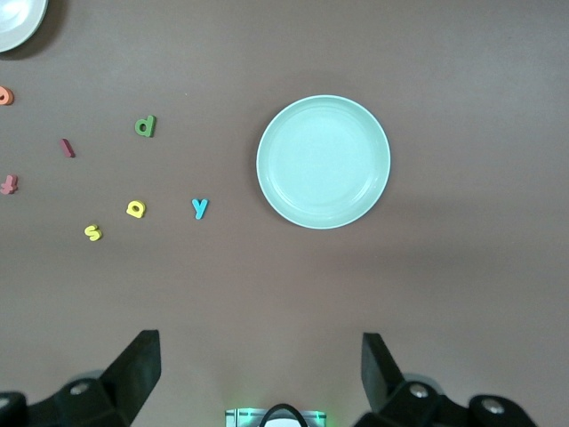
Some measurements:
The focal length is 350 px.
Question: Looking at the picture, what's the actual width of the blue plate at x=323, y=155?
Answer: 20 cm

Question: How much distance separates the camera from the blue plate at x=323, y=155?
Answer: 53 cm

